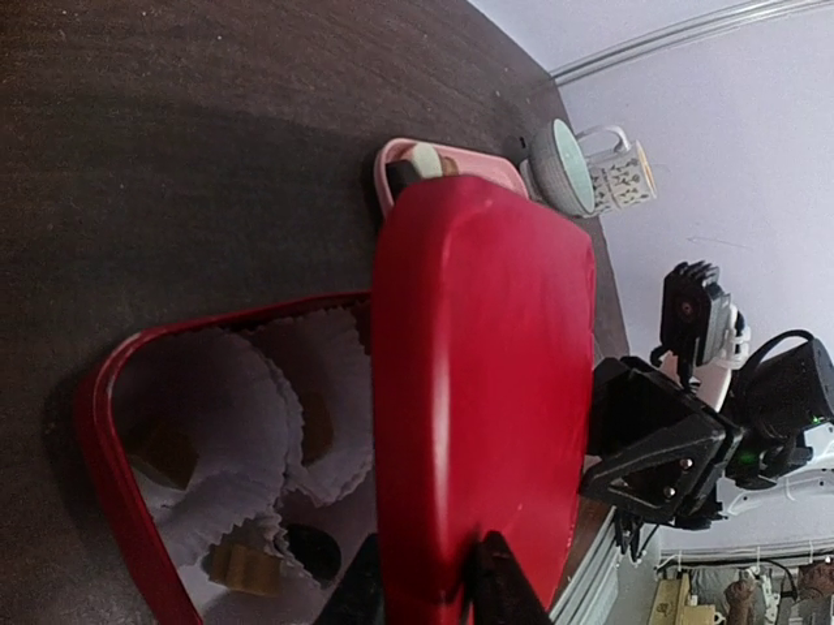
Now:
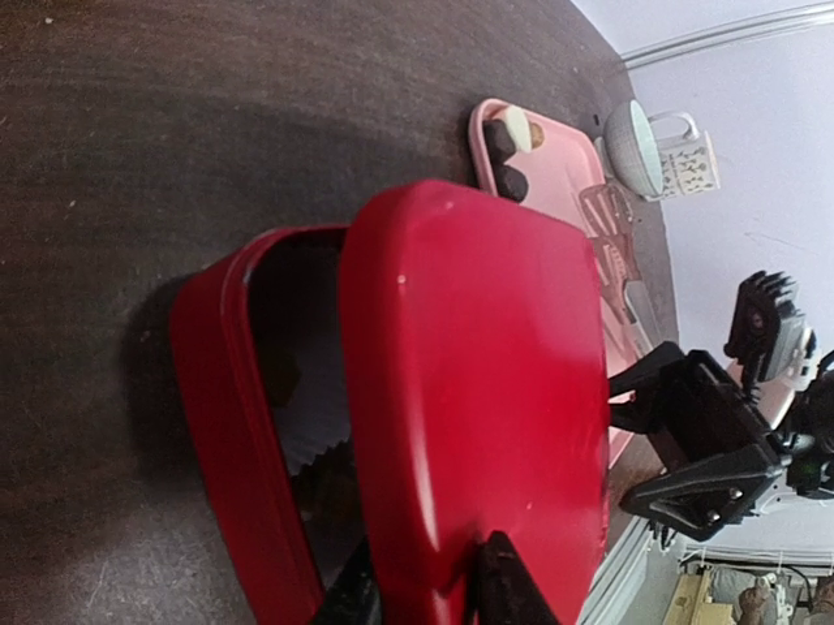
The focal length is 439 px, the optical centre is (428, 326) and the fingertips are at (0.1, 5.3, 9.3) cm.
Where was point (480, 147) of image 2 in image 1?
[384, 191]
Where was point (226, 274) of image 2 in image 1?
[96, 381]
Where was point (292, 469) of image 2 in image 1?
[202, 549]
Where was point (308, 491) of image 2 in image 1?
[220, 567]
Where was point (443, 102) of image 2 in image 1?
[345, 148]
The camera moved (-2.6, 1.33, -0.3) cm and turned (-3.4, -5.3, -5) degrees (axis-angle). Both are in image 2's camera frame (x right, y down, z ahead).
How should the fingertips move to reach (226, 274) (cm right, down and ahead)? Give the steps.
In image 1: (96, 381)
Lens distortion: too large to triangulate
Depth by eye ≈ 9.7 cm
Right of the camera ≈ -4.9 cm
Down from the camera ≈ -1.3 cm
From the fingertips = (right, down, depth) − fingertips = (-4.9, -1.3, 9.7) − (0.1, 5.3, 9.3) = (-5.0, -6.6, 0.4) cm
Is that point where the fingertips would close? no
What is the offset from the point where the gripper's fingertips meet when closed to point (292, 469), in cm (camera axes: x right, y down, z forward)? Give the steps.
In image 1: (202, 549)
Lens distortion: too large to triangulate
Depth by eye ≈ 13.9 cm
Right of the camera ≈ -4.6 cm
Down from the camera ≈ 4.9 cm
From the fingertips = (right, down, depth) − fingertips = (-4.6, 4.9, 13.9) − (0.1, 5.3, 9.3) = (-4.7, -0.4, 4.6) cm
Is that point where the fingertips would close? no
